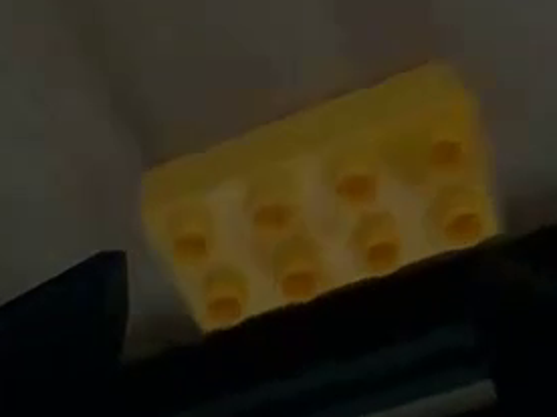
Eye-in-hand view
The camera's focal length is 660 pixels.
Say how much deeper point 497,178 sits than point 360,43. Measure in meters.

0.021 m

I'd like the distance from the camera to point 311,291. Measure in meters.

0.136 m

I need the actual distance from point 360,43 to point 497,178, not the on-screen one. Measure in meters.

0.047 m

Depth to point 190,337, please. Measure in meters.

0.170 m

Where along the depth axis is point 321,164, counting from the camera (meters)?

0.122 m

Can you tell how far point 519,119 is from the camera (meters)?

0.142 m

